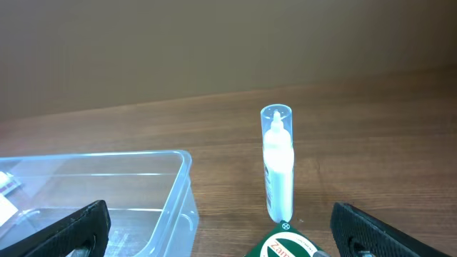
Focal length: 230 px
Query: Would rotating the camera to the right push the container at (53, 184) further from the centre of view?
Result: Yes
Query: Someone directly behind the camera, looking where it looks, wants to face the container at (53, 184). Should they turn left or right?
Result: Left
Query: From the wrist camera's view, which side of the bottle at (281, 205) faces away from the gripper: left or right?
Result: Right
